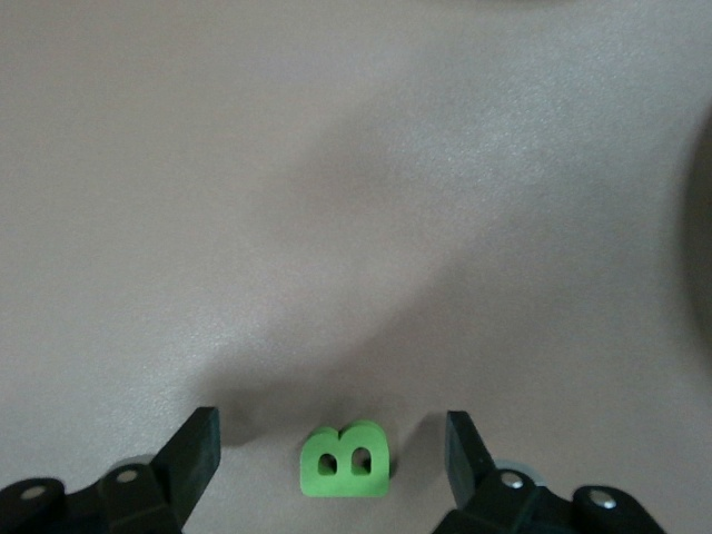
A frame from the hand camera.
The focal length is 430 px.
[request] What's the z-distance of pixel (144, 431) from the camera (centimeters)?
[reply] 15.8 centimeters
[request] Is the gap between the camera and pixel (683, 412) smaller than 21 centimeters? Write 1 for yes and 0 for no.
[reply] 1
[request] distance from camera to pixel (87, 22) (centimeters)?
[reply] 15.9 centimeters
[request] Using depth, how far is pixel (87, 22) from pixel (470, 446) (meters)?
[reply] 0.200 meters
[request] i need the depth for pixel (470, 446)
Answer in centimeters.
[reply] 12.6 centimeters
